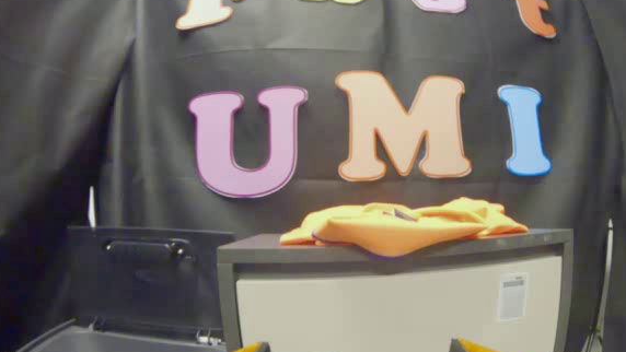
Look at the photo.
<question>distance from the point at column 614, row 197 to the point at column 611, row 119?
A. 12.0 inches
B. 20.4 inches</question>
<answer>A</answer>
<question>distance from the point at column 483, row 22 to the point at column 549, row 186?
A. 23.8 inches
B. 35.1 inches</question>
<answer>A</answer>
<question>distance from the point at column 611, row 93 to the point at column 157, row 71?
A. 56.4 inches
B. 103.5 inches
C. 16.8 inches
D. 30.7 inches</question>
<answer>A</answer>
<question>Camera-to-point at column 157, row 71 range?
A. 34.3 inches
B. 17.6 inches</question>
<answer>A</answer>
<question>How far is the point at column 614, row 197 from where the picture was taken?
A. 4.3 inches
B. 8.6 inches
C. 33.9 inches
D. 17.0 inches</question>
<answer>C</answer>
